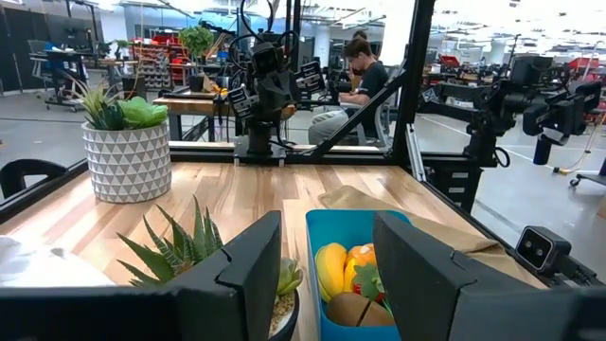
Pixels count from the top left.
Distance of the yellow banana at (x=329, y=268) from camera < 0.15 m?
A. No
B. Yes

A.

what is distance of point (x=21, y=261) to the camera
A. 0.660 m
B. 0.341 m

B.

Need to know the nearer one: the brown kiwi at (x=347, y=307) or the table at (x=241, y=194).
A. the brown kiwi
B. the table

A.

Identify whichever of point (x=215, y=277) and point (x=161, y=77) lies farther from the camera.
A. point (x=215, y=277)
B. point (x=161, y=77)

B.

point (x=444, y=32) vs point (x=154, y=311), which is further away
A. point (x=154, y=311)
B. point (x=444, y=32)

B.

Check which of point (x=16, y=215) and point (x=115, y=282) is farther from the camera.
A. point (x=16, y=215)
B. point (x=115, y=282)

A.

